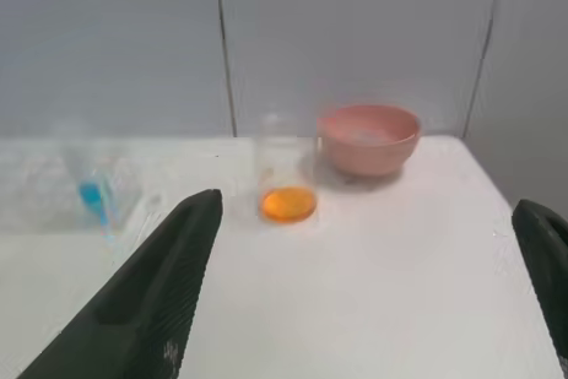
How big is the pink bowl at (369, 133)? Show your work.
Real size ~ 12.2 cm
Edge pixels: (323, 140), (417, 140)
Size in pixels = 417 - 323 = 94 px
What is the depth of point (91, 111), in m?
0.62
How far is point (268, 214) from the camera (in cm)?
48.7
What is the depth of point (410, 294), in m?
0.40
